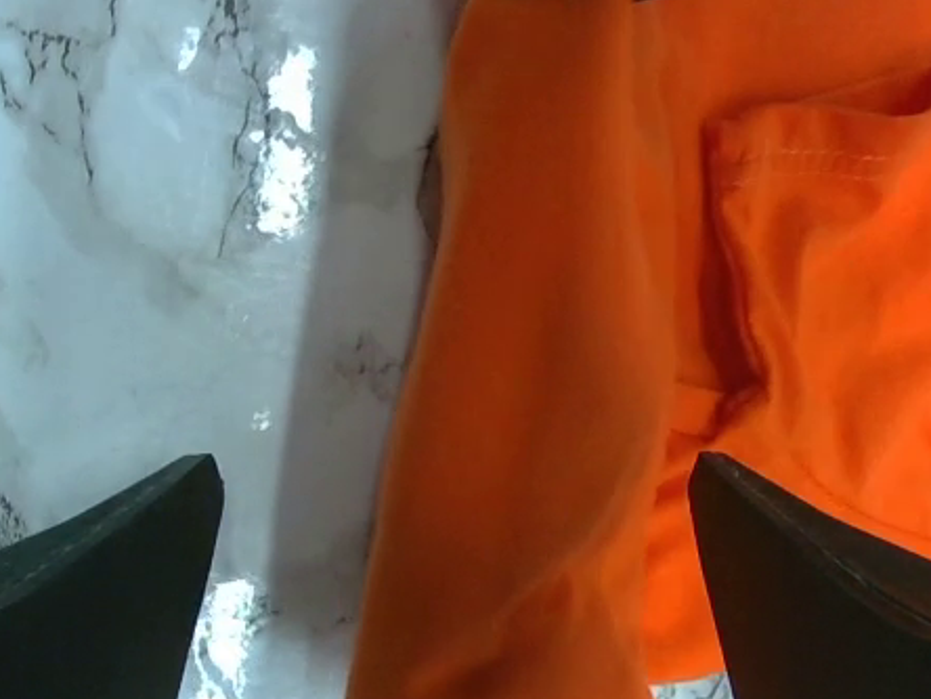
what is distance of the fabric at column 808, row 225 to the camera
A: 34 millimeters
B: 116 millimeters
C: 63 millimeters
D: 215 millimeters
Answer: D: 215 millimeters
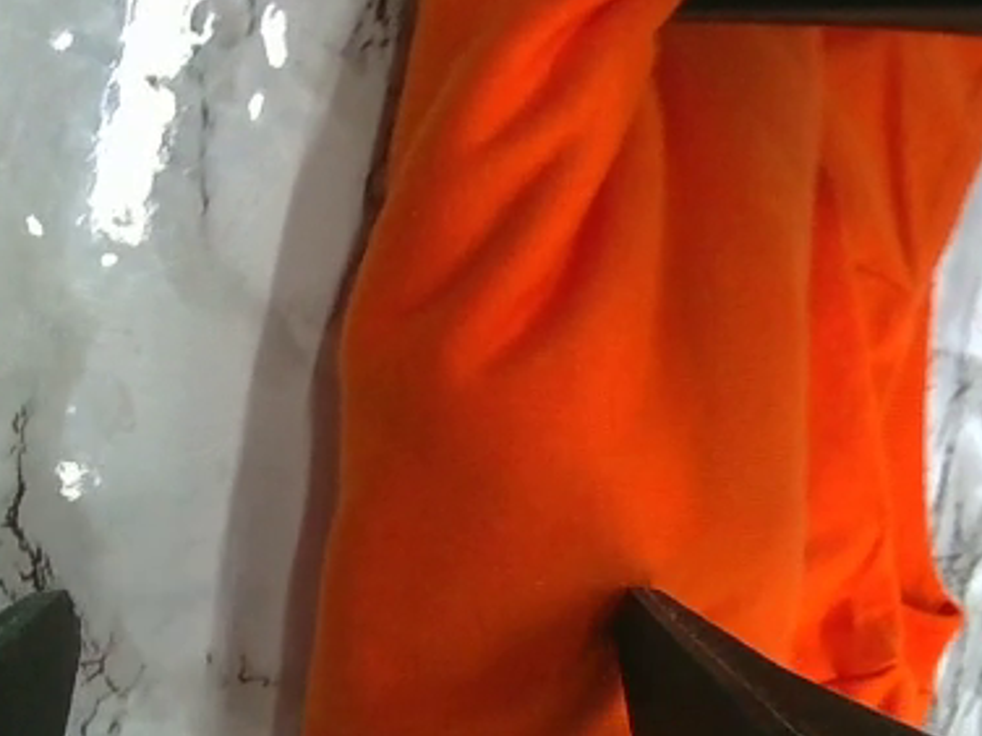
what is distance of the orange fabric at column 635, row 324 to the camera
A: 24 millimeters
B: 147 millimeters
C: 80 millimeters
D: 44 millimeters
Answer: B: 147 millimeters
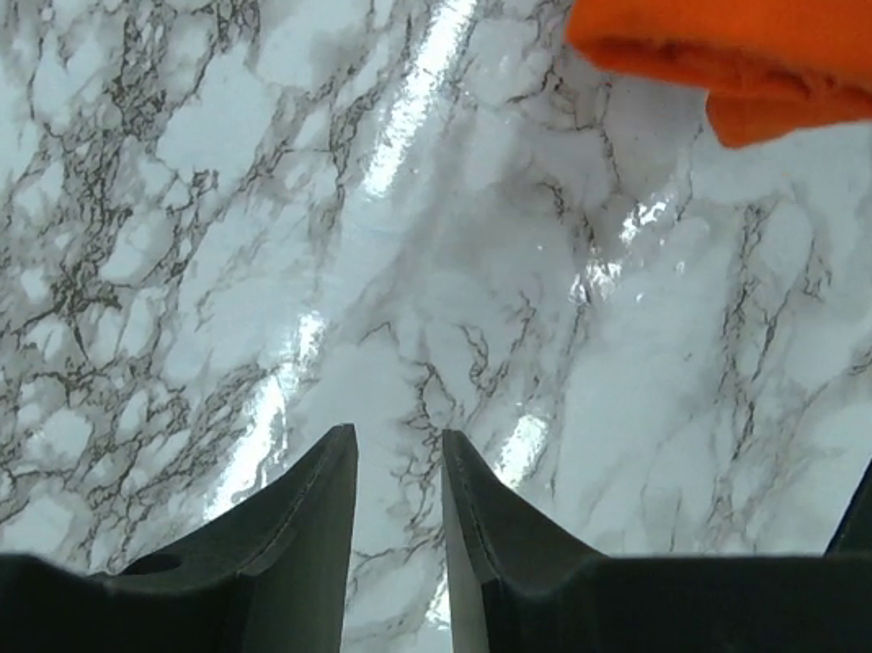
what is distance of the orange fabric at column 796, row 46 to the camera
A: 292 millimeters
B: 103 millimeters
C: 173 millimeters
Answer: C: 173 millimeters
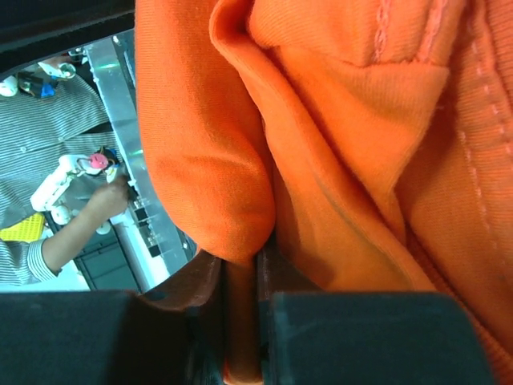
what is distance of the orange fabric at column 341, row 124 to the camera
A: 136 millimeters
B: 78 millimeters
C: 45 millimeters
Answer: B: 78 millimeters
